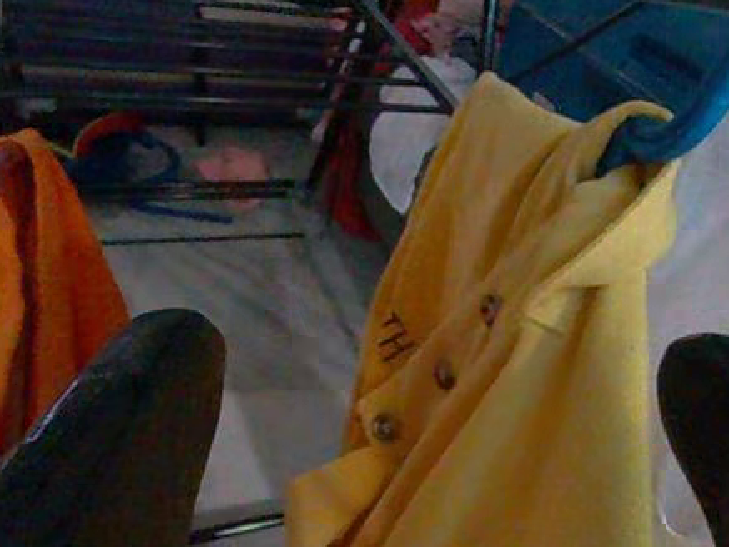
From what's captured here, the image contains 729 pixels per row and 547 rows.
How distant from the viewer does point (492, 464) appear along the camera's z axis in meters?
0.196

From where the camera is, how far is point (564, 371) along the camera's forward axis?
0.183m

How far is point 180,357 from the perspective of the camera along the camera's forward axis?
0.086 meters

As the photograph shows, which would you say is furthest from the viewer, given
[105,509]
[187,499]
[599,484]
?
[599,484]

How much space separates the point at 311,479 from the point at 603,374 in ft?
0.510

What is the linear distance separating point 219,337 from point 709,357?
69mm

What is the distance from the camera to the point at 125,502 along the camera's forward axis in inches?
2.67

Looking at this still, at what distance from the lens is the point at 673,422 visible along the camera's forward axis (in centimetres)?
9.6

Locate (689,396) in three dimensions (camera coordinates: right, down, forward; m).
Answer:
(0.045, 0.017, 0.091)

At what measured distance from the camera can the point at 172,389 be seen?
8.1 cm

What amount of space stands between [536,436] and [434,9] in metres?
1.048

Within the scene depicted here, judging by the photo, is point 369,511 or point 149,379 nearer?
point 149,379

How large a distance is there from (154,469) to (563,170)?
6.36 inches

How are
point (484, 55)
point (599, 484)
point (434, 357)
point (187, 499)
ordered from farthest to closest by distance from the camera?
point (484, 55), point (434, 357), point (599, 484), point (187, 499)

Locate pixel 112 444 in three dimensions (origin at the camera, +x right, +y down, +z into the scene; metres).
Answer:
(-0.025, 0.017, 0.067)

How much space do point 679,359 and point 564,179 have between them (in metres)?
0.116

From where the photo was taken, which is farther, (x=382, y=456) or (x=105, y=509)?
(x=382, y=456)

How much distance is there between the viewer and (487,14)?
2.500 feet

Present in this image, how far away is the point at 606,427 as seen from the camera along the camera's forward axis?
0.555 feet

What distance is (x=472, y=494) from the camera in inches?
7.89

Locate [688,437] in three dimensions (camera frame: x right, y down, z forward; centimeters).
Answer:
(4.5, 2.3, 9.1)

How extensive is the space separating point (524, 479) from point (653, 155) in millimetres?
95
